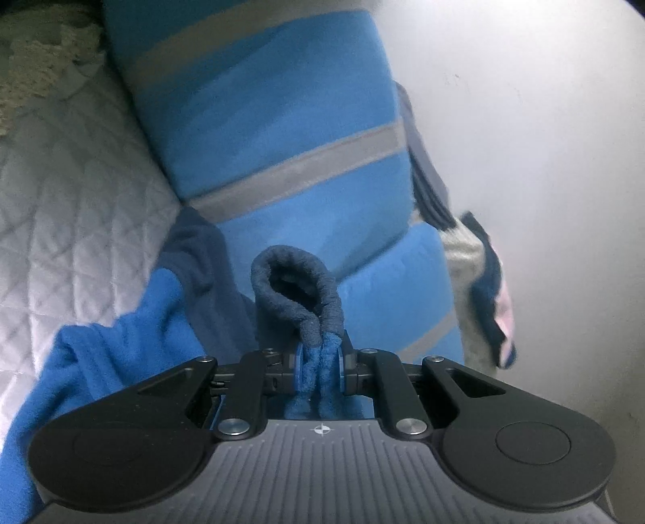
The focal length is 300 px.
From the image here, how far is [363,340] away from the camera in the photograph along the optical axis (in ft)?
1.615

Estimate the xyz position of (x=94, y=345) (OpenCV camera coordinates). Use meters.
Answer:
(-0.149, 0.048, 0.151)

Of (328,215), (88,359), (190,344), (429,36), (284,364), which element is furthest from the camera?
(429,36)

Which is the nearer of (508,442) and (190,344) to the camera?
(508,442)

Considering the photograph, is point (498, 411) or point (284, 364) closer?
point (498, 411)

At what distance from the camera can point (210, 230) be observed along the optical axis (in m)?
0.280

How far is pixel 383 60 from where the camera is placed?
12.42 inches

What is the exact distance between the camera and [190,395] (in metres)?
0.070

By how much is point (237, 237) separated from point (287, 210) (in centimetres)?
7.2

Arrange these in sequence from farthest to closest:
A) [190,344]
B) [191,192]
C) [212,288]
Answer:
[191,192] → [212,288] → [190,344]

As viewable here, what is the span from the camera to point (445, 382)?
7.8 cm

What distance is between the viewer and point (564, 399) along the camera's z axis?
3.860 ft

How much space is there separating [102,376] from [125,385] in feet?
0.077

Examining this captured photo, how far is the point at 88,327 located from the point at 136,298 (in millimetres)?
94

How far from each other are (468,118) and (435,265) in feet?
1.427

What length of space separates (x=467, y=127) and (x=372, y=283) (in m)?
0.512

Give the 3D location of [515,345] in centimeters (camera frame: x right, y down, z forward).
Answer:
(76.8, 29.1, 97.9)

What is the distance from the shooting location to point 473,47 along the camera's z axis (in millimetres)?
522

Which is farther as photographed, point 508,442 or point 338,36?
point 338,36

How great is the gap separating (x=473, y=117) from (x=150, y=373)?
82.0cm

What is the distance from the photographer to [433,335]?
53.7cm

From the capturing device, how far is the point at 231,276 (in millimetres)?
297

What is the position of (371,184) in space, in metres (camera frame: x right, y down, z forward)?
(0.067, -0.117, 0.386)
